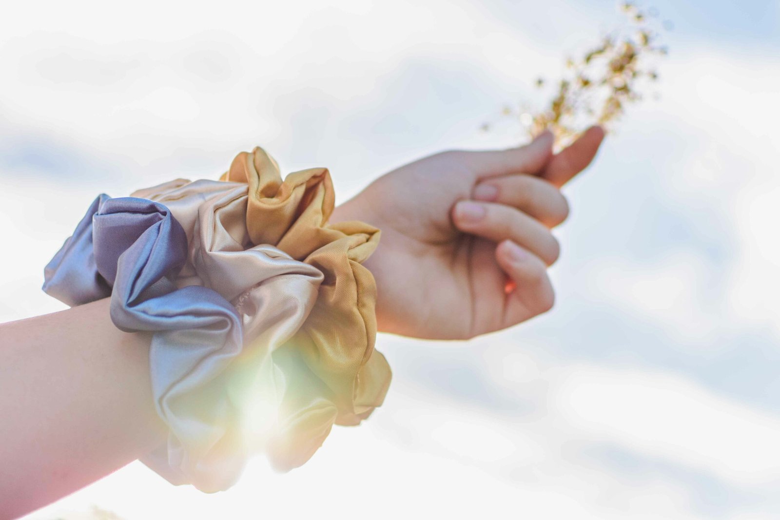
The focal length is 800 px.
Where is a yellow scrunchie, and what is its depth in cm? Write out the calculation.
Location: (330, 313)
Opposite edges: (297, 173), (337, 423)
Apparent span = sqrt((337 - 297)**2 + (423 - 173)**2) = 253 px
True span ~ 10.4 cm
Distance = focal length * true span / apparent span = 800 * 10.4 / 253 = 32.9 cm
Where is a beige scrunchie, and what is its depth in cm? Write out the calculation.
Location: (284, 302)
Opposite edges: (243, 153), (324, 438)
Apparent span = sqrt((324 - 243)**2 + (438 - 153)**2) = 296 px
True span ~ 11.9 cm
Distance = focal length * true span / apparent span = 800 * 11.9 / 296 = 32.2 cm
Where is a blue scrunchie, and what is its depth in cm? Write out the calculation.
Location: (176, 323)
Opposite edges: (99, 197), (232, 483)
Apparent span = sqrt((232 - 99)**2 + (483 - 197)**2) = 315 px
True span ~ 11.6 cm
Distance = focal length * true span / apparent span = 800 * 11.6 / 315 = 29.5 cm
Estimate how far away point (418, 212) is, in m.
0.458
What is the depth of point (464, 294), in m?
0.475
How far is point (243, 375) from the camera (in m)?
0.303
